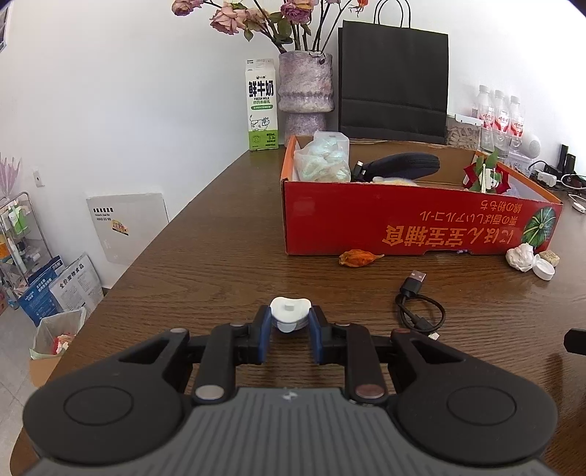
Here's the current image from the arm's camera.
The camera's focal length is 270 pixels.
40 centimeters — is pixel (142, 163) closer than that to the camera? No.
